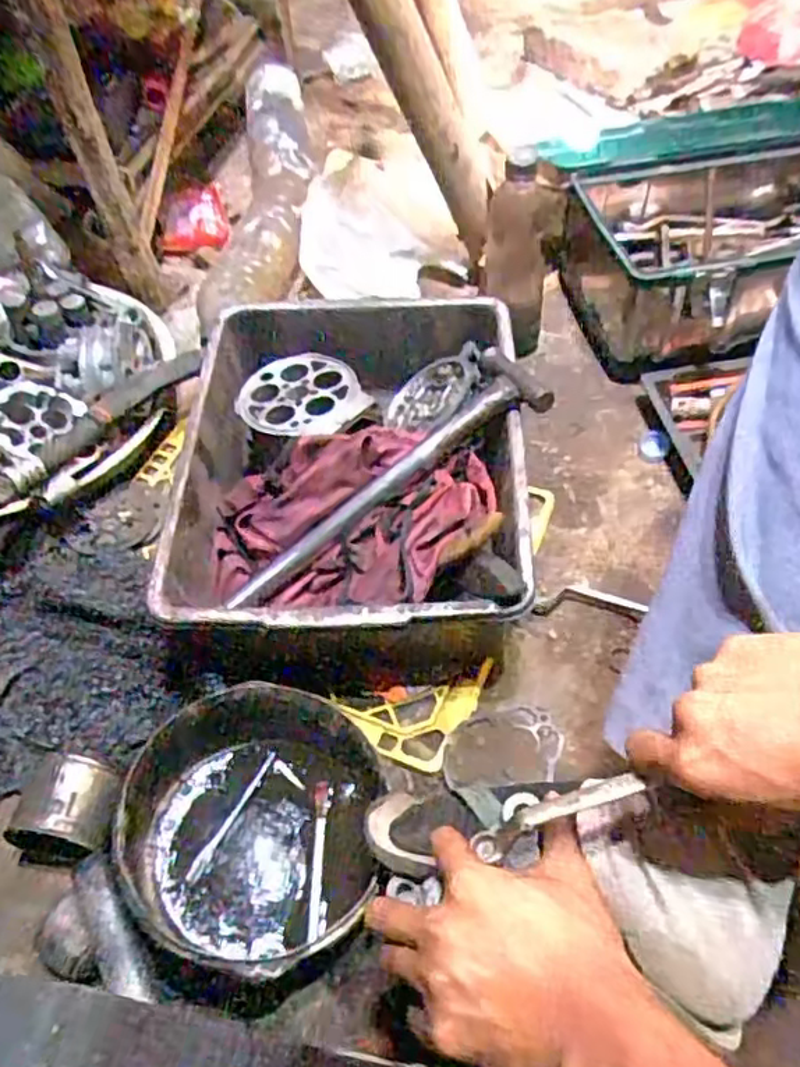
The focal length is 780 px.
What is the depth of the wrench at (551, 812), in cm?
41.8
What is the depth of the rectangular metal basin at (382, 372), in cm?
74.3
